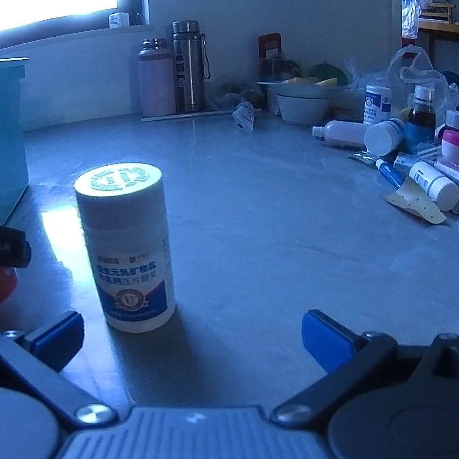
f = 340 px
Q: Width of the white bottle please.
A: 4.4 centimetres
Q: Please, the length of the white bottle?
A: 10.0 centimetres
